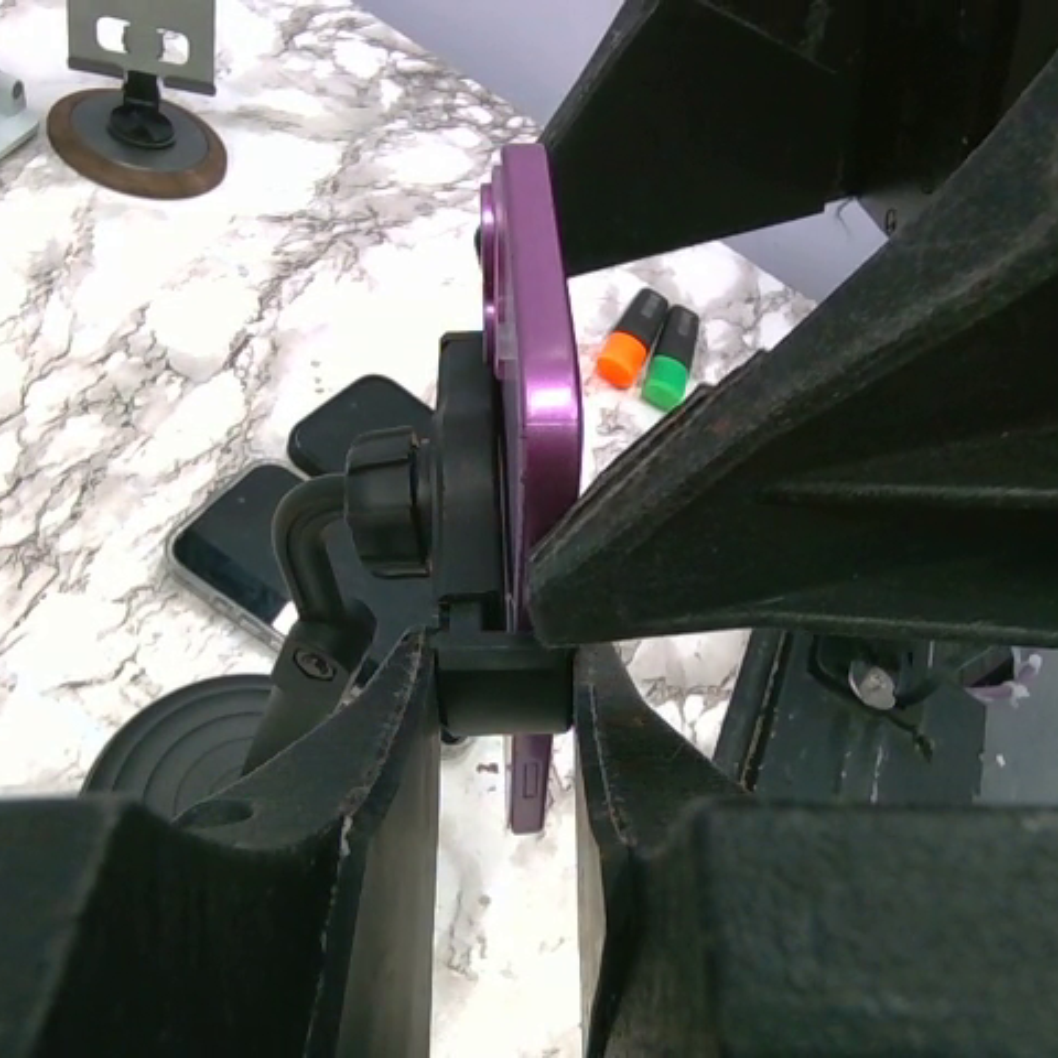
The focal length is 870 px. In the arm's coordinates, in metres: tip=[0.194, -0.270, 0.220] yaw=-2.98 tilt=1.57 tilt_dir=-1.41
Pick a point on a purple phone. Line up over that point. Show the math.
Purple phone: at (532, 351)
Going straight down, the gripper lands at: (512, 649)
Offset right in the image ≈ -0.017 m, ignoring height (the point only appears right of the landing spot because of the viewpoint)
Offset up in the image ≈ 0.006 m
Image right, in the arm's axes = (cos(yaw), sin(yaw)) = (cos(-2.98), sin(-2.98)) = (-0.987, -0.161)
Image up, in the arm's axes = (-sin(yaw), cos(yaw)) = (0.161, -0.987)
Move = offset right × image right + offset up × image up = -0.017 × (-0.987, -0.161) + 0.006 × (0.161, -0.987) = (0.018, -0.003) m
Target = tip + move = (0.194, -0.270) + (0.018, -0.003) = (0.212, -0.273) m
Length of the move = √(0.018² + (-0.003)²) = 0.018 m
Lined up before moving (within 0.02 m)? 0.018 < 0.02, so yes
